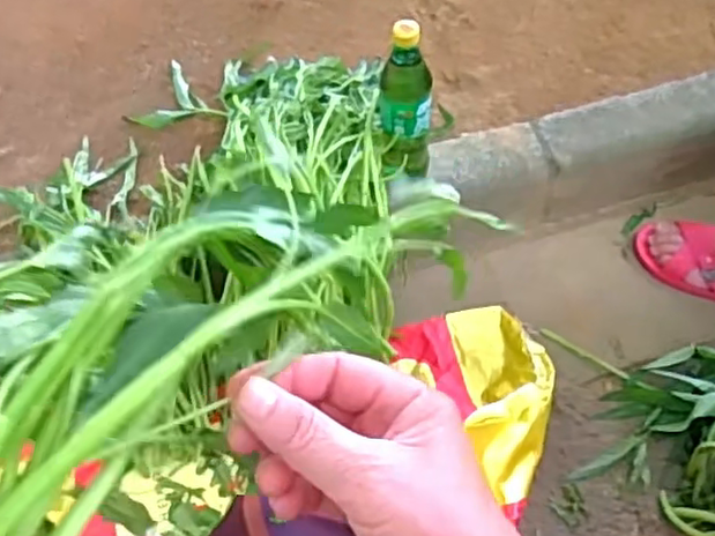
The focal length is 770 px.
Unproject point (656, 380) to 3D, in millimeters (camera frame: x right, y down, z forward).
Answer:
(397, 149, 1018)

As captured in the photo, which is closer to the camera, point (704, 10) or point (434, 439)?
point (434, 439)

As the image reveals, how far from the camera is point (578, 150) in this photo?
108.9 cm

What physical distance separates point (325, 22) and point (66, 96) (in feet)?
1.54

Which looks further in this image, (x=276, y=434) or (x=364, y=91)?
(x=364, y=91)

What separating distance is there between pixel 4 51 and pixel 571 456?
1.17 metres

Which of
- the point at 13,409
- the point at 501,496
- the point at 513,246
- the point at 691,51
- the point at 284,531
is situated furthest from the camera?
the point at 691,51

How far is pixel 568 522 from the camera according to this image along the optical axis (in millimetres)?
938

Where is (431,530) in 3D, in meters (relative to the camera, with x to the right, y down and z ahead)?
(0.027, 0.097, 0.282)

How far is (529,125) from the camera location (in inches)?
43.96

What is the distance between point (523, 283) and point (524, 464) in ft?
1.10

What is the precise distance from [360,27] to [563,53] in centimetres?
35.8

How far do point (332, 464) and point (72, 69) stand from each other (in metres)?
1.22

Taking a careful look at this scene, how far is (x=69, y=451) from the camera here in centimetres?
28.6

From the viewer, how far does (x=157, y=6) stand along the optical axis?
56.47 inches

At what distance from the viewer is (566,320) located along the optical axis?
3.610 feet

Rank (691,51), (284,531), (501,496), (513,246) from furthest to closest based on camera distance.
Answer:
(691,51)
(513,246)
(501,496)
(284,531)

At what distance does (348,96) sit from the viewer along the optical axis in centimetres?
112.1

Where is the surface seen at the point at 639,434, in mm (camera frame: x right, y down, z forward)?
(360, 213, 981)

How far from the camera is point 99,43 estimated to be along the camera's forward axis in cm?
137.9

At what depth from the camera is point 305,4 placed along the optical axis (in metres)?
1.42

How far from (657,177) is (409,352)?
483 millimetres

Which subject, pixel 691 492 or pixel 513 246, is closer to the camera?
pixel 691 492
